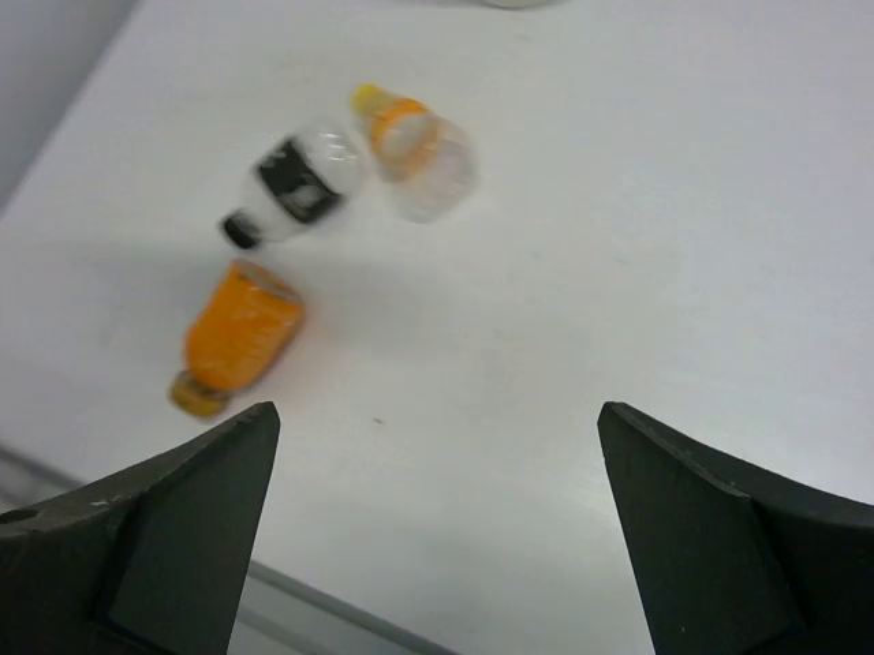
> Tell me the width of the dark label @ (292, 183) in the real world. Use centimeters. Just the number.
3.9
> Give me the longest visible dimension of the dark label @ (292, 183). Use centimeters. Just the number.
6.4
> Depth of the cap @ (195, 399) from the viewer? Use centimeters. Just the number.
39.3
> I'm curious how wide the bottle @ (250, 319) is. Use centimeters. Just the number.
6.0
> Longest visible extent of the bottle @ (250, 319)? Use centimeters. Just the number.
11.9
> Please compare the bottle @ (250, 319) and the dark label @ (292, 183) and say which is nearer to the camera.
bottle
